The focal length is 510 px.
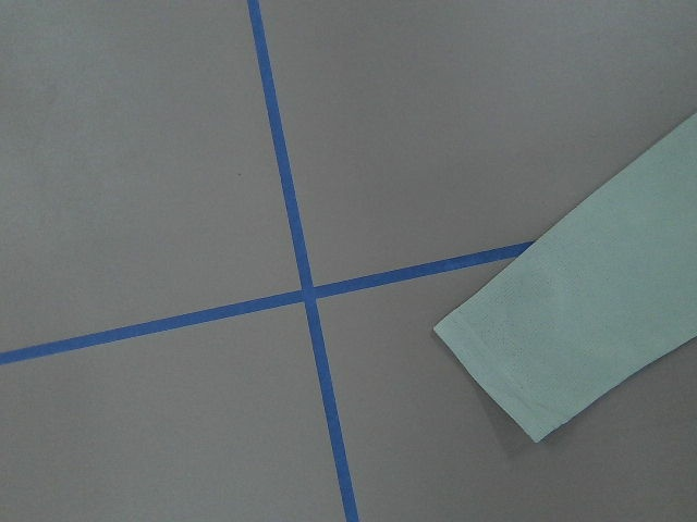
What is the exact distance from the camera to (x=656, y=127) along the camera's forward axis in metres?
0.417

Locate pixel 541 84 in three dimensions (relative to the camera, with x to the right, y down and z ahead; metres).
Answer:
(0.162, -0.151, 0.426)

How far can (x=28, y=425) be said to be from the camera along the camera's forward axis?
42.0 centimetres

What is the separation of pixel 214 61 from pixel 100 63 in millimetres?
103

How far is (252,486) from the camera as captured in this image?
40.4 centimetres

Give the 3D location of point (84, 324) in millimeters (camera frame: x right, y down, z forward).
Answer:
(-223, 51, 426)

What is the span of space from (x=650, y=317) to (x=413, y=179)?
0.217 meters

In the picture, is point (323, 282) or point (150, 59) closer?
point (323, 282)

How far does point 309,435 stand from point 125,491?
0.514 ft

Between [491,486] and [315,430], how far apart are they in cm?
14.4

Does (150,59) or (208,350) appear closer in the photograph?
(208,350)

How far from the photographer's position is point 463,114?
1.400 feet

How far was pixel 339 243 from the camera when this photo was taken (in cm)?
42.1

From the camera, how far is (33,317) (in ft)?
1.407

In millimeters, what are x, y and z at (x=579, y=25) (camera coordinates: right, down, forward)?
(196, -203, 429)

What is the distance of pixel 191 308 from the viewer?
422mm

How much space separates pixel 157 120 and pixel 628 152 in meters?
0.399

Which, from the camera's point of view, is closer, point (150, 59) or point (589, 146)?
point (589, 146)

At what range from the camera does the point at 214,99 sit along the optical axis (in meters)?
0.440

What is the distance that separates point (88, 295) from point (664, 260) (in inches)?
18.65

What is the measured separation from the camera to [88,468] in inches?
16.26
